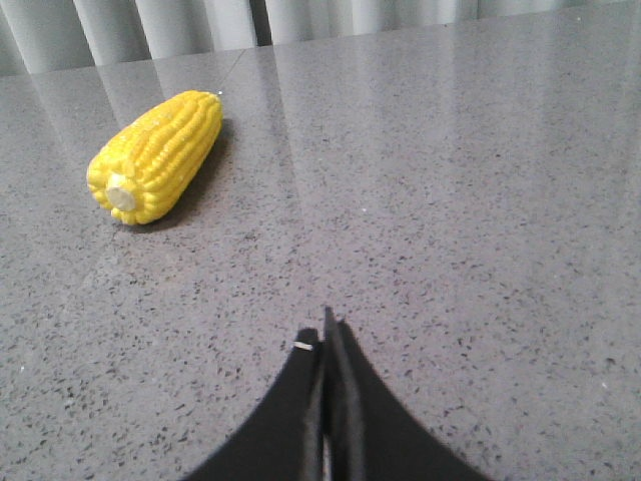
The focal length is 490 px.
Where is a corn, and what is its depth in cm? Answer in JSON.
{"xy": [155, 156], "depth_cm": 28.7}
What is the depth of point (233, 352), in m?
0.203
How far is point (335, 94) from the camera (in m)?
0.473
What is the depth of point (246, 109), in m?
0.466
